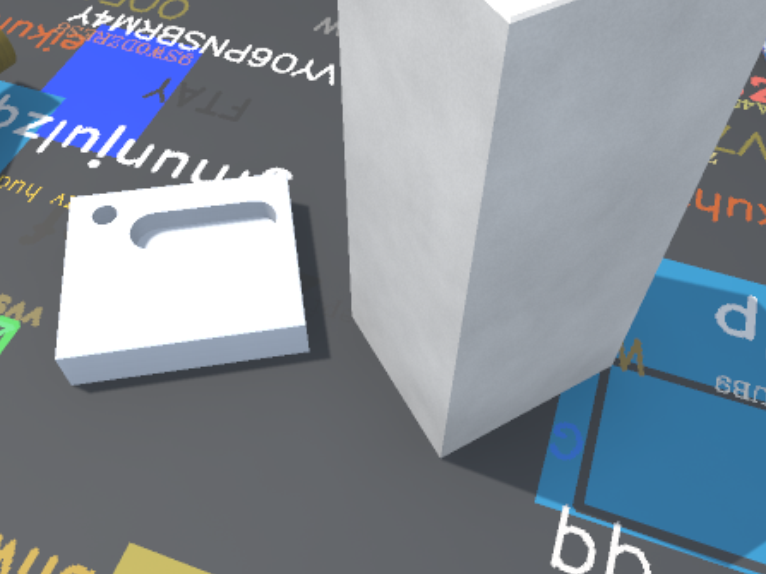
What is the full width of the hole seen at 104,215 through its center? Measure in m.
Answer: 0.010 m.
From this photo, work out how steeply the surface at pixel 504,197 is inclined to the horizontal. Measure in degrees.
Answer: 90°.
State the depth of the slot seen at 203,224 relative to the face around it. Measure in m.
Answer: 0.011 m.
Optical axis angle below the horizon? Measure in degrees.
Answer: 56°.
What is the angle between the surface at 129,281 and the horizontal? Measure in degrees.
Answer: 0°.
